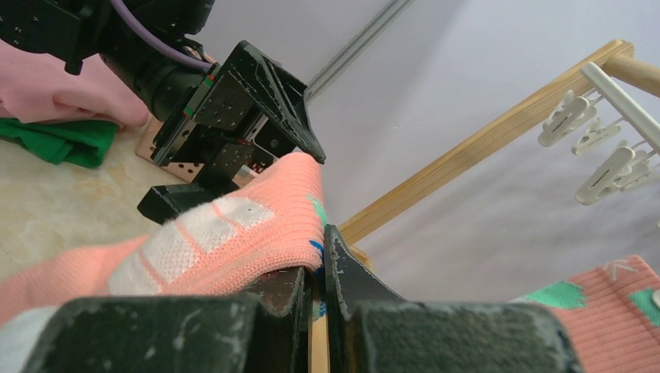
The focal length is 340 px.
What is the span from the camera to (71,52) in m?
0.234

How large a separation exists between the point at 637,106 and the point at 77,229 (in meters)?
0.533

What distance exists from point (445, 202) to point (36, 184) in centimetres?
63.1

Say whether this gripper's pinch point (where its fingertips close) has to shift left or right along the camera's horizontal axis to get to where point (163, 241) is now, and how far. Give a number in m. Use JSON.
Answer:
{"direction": "left", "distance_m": 0.050}

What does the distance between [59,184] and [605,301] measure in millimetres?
503

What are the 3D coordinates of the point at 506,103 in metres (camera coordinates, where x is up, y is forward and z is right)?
(0.166, 0.652, 0.343)

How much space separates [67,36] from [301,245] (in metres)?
0.243

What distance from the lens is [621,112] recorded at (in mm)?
292

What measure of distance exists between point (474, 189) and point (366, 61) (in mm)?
433

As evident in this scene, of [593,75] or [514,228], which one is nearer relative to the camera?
[593,75]

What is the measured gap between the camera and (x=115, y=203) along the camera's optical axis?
1.278 ft

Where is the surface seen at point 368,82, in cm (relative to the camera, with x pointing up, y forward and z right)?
(26.7, 84.8, 9.7)

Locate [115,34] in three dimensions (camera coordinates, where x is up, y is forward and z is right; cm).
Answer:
(11.6, 25.0, -16.1)

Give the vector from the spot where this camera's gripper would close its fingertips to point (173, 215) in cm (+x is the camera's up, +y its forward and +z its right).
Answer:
(0.3, 6.7, -9.7)

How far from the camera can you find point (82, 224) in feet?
1.127

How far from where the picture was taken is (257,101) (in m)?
0.197

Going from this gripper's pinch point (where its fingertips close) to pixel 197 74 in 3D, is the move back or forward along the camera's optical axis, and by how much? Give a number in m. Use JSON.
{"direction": "forward", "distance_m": 0.098}

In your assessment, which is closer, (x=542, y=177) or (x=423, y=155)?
(x=542, y=177)

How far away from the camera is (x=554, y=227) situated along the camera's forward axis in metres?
0.564

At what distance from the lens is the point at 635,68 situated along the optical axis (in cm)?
44.0

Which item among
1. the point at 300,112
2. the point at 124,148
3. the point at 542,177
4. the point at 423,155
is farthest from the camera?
the point at 423,155

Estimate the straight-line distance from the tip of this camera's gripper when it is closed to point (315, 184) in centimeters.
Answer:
2.2

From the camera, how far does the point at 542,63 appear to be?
0.631m

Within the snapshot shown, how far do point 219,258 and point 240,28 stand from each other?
0.748 meters

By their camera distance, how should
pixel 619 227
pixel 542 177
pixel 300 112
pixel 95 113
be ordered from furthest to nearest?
pixel 542 177 > pixel 619 227 > pixel 95 113 > pixel 300 112

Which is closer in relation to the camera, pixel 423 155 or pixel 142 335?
pixel 142 335

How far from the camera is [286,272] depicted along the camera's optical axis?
0.094 meters
